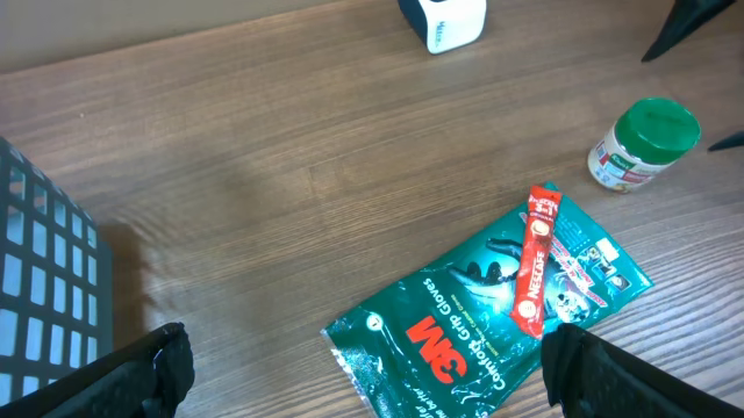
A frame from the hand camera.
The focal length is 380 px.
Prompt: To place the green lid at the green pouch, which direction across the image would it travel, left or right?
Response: left

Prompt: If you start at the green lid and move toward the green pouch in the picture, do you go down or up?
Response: down

